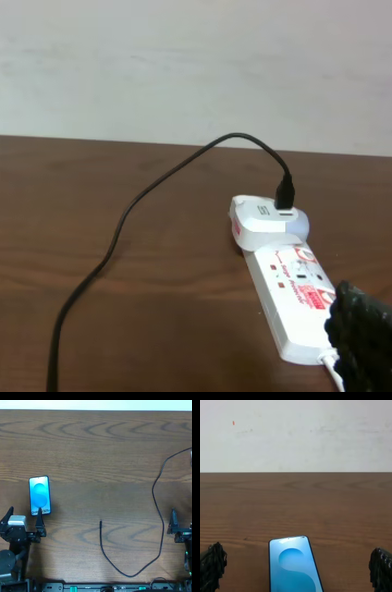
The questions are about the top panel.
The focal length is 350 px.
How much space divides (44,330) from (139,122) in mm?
405

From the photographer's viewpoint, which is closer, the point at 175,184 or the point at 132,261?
the point at 132,261

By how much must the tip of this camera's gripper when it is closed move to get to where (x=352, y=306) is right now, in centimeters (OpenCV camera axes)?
(5.0, -0.9, -0.7)

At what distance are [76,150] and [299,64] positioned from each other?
380 mm

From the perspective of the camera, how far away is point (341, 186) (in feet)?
1.80

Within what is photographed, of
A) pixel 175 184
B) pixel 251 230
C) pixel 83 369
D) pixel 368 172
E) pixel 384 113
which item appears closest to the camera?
pixel 83 369

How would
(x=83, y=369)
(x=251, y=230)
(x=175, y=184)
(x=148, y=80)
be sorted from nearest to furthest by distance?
(x=83, y=369)
(x=251, y=230)
(x=175, y=184)
(x=148, y=80)

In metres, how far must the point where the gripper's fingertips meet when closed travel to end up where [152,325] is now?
0.21

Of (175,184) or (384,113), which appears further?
(384,113)

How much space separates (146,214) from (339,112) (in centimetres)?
40.1

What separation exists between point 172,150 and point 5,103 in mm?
291

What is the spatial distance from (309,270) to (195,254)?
110 mm

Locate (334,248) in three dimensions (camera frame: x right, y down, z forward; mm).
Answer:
(151, 58, 415)

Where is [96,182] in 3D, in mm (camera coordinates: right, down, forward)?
(-138, -19, 475)

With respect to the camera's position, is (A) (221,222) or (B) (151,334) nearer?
(B) (151,334)

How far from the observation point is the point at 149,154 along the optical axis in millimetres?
564

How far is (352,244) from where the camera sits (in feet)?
1.40

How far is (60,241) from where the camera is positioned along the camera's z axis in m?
0.36

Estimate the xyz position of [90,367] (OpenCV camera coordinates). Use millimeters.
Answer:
(-78, 126, 250)

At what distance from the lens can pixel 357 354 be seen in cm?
8.8

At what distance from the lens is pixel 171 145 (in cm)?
60.8

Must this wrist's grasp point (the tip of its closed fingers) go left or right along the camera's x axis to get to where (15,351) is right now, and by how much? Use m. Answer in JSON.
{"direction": "left", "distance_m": 0.122}

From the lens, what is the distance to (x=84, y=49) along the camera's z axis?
1.724ft

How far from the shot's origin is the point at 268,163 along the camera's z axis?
0.59 m

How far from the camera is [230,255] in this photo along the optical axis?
14.99 inches

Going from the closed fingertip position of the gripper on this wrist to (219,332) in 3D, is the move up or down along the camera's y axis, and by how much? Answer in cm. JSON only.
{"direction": "down", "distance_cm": 7.8}

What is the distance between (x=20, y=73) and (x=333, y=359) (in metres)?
0.56
